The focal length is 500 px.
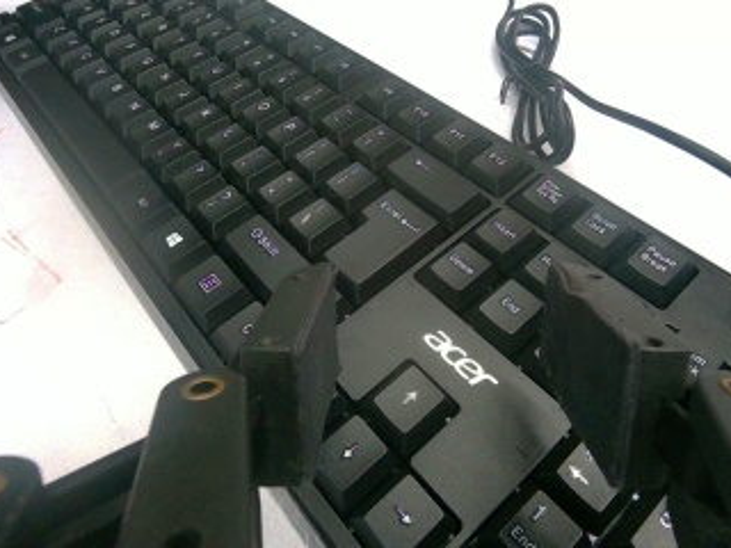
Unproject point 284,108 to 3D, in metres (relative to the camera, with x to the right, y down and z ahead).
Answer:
(-0.031, -0.065, 0.197)

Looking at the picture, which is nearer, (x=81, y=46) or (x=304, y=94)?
(x=304, y=94)

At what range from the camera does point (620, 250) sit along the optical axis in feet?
0.469

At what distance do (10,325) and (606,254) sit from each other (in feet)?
0.640

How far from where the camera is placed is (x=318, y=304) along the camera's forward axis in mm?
84

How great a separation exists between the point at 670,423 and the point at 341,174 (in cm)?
12.7

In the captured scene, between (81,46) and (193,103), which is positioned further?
(81,46)

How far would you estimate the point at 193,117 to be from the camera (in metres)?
0.201

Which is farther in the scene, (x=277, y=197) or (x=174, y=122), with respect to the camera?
(x=174, y=122)

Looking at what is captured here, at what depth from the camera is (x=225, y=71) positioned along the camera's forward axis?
0.219 m

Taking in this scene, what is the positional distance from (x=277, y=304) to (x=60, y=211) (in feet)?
0.547

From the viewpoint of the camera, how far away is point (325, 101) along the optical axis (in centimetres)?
19.6

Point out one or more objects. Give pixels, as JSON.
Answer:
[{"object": "coiled cable", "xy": [535, 69]}]

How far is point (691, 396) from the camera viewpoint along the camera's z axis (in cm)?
6.8

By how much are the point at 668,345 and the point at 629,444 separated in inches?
0.62

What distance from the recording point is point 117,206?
17.9 cm

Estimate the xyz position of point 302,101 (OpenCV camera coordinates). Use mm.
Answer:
(-24, -68, 197)

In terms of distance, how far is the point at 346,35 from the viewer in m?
0.269
